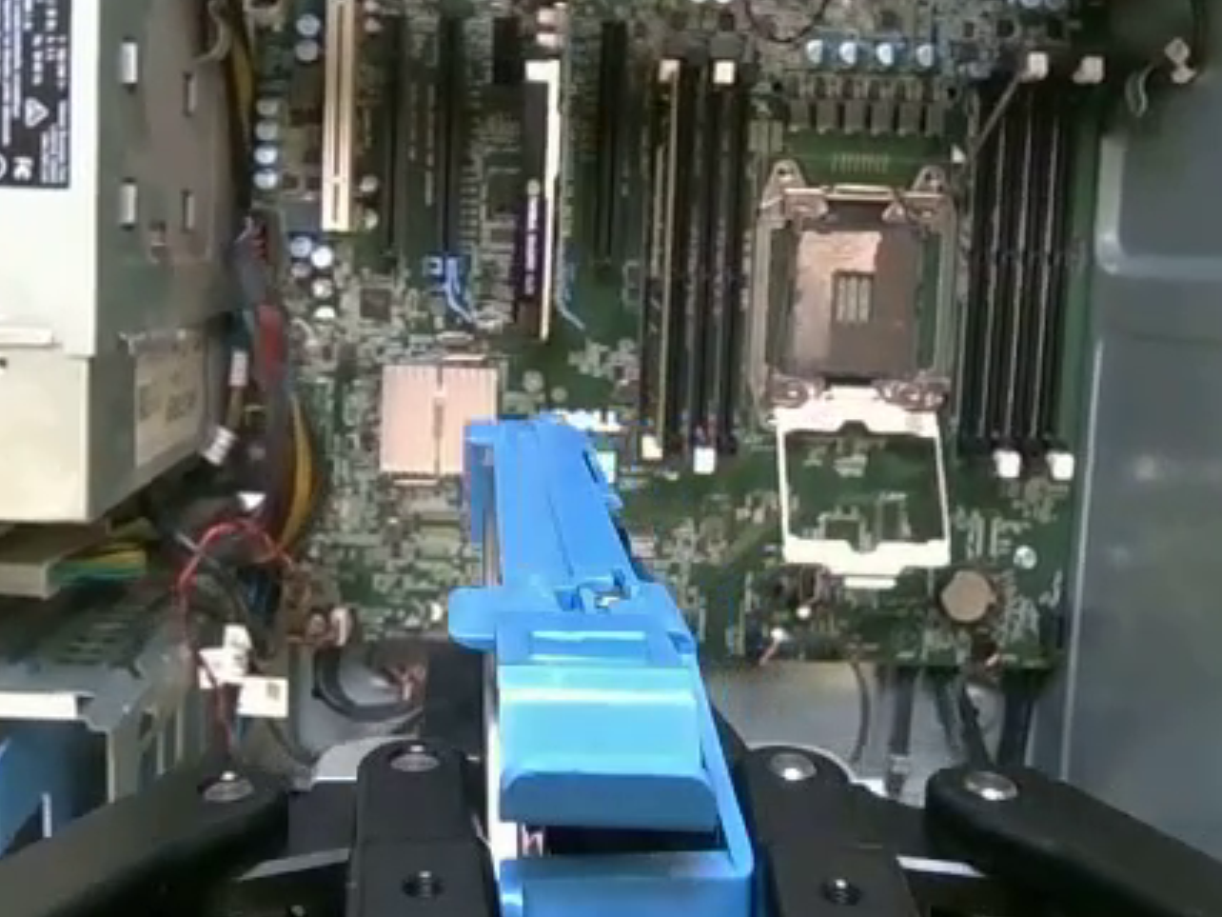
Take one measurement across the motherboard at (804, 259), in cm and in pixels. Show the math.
Physical size: about 31.1 cm
Opposite edges: (285, 248), (1084, 266)
Size in the image = sqrt((1084 - 285)^2 + (266 - 248)^2) = 799 px
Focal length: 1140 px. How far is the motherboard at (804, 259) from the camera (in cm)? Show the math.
Depth = focal length * physical size / size in the image = 1140 * 31.1 / 799 = 44.4 cm
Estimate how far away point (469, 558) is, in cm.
45.2
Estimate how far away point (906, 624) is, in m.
0.452
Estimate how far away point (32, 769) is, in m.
0.334
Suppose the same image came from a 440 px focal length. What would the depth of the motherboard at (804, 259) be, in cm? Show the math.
Depth = focal length * physical size / size in the image = 440 * 31.1 / 799 = 17.1 cm
